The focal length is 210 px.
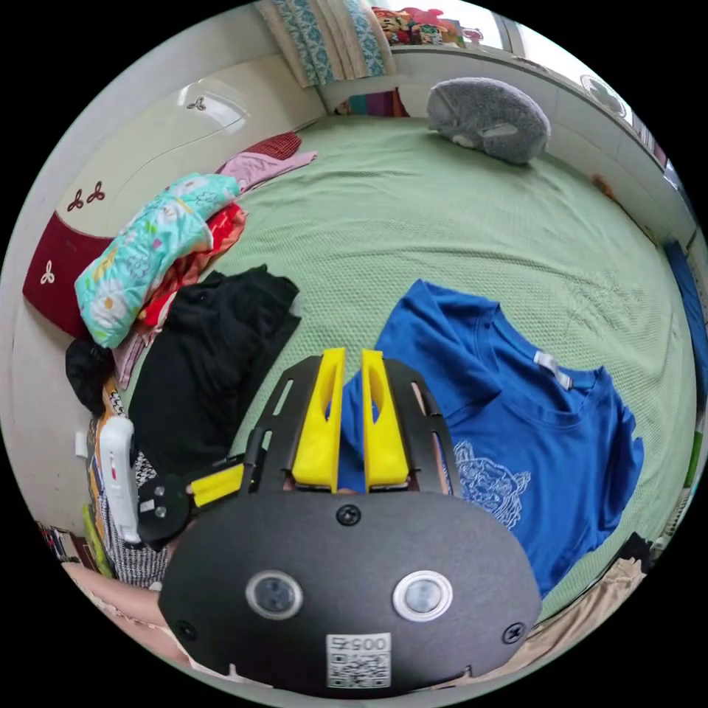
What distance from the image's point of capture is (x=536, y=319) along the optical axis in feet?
0.665

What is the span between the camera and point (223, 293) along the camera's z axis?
0.907 feet

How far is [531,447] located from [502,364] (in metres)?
0.101

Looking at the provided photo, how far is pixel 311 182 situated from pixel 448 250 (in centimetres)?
42.2

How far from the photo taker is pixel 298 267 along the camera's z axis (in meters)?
0.307

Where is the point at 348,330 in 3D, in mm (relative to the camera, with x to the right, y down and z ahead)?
(-8, -35, 251)

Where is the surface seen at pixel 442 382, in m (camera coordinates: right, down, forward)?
(0.091, 0.025, 0.203)

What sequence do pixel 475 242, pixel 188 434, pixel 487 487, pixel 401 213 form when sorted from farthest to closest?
pixel 401 213, pixel 475 242, pixel 188 434, pixel 487 487

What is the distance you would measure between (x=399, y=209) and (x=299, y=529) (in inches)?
16.54

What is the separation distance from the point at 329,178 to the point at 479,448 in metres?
0.629

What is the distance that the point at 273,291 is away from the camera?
0.234 meters

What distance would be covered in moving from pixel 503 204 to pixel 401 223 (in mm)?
240

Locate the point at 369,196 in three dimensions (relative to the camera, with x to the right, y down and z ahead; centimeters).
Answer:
(3.1, -32.5, 34.0)

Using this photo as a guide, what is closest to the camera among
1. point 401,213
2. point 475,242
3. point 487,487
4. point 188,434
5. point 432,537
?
point 432,537

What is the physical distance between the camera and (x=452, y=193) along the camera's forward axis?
307 mm

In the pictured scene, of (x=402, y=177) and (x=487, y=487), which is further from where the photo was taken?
(x=402, y=177)

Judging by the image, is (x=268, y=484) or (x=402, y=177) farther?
(x=402, y=177)

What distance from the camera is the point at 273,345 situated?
0.252 m

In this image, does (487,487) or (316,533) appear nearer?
(316,533)

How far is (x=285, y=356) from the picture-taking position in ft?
0.853

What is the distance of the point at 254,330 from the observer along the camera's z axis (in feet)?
0.758

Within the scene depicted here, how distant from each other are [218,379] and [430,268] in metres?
0.298

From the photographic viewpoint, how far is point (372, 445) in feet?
0.227
